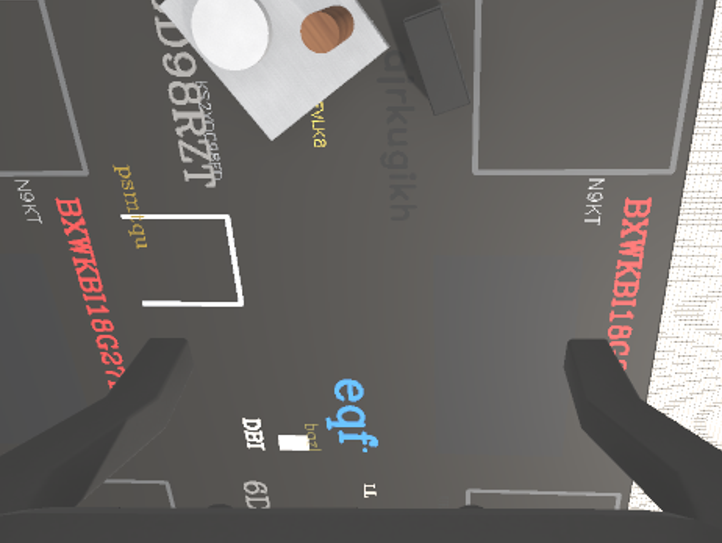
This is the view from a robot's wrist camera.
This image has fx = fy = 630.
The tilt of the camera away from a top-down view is 27 degrees.
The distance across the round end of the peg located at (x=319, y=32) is 2 cm.
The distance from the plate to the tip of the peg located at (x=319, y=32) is 5 cm.
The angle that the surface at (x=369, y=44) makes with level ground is 0 degrees.
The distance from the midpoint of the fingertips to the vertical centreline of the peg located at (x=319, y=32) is 7 cm.
